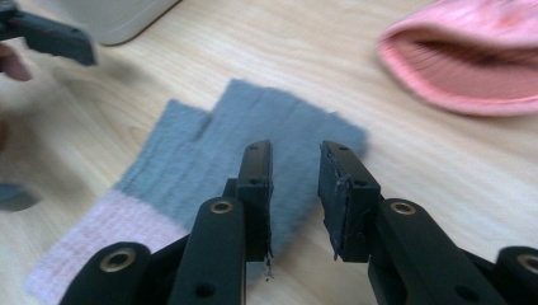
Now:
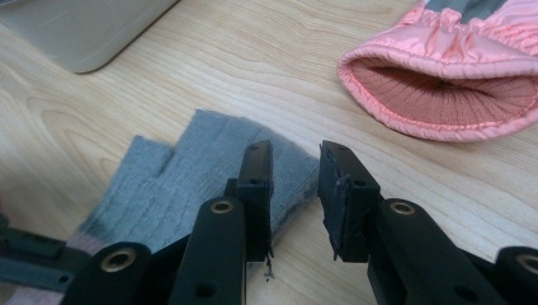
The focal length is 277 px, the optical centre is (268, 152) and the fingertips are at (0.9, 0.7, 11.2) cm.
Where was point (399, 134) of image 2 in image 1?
[439, 109]
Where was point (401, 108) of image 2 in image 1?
[445, 83]
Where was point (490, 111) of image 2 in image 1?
out of view
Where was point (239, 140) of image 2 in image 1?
[278, 109]
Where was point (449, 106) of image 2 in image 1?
[499, 79]
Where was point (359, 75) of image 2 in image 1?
[402, 49]
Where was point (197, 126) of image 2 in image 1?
[233, 95]
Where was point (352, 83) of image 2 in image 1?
[392, 58]
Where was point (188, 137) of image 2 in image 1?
[225, 105]
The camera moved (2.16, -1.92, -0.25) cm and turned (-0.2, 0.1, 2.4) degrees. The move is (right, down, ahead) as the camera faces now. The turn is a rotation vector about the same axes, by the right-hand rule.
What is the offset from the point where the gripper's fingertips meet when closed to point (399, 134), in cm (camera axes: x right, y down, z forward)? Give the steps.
Match in image 1: (439, 109)
Lens distortion: small
With the camera's turn undone = (439, 109) rotated by (0.2, -0.1, -2.4) degrees = (436, 101)
Disparity in x = 436 − 399 = 37 px
Pixels from centre = 436 − 268 = 168 px
Depth = (focal length × move right − pixels from centre × move ahead) ÷ disparity = (277 × 2.16 − 168 × (-0.25)) ÷ 37 = (598.32 − (-42)) ÷ 37 = 640.32 ÷ 37 = 17.3 cm
Right of the camera = (x − centre x) × depth ÷ focal length = (399 − 268) × 17.3 ÷ 277 = 8.2 cm
Down from the camera = (y − centre y) × depth ÷ focal length = (134 − 152) × 17.3 ÷ 277 = -1.1 cm
Offset = (right, down, depth) − fingertips = (8.2, -1.1, 17.3) − (0.9, 0.7, 11.2) = (7.3, -1.8, 6.1) cm
If I closed now, would that point be between the fingertips? no
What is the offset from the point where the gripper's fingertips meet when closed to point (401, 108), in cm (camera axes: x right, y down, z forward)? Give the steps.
Match in image 1: (445, 83)
Lens distortion: small
With the camera's turn undone = (445, 83) rotated by (0.2, -0.1, -2.4) degrees = (441, 75)
Disparity in x = 441 − 401 = 40 px
Pixels from centre = 441 − 268 = 173 px
Depth = (focal length × move right − pixels from centre × move ahead) ÷ disparity = (277 × 2.16 − 173 × (-0.25)) ÷ 40 = (598.32 − (-43.25)) ÷ 40 = 641.57 ÷ 40 = 16.0 cm
Right of the camera = (x − centre x) × depth ÷ focal length = (401 − 268) × 16.0 ÷ 277 = 7.7 cm
Down from the camera = (y − centre y) × depth ÷ focal length = (108 − 152) × 16.0 ÷ 277 = -2.5 cm
Offset = (right, down, depth) − fingertips = (7.7, -2.5, 16.0) − (0.9, 0.7, 11.2) = (6.8, -3.2, 4.8) cm
If I closed now, would that point be between the fingertips? no
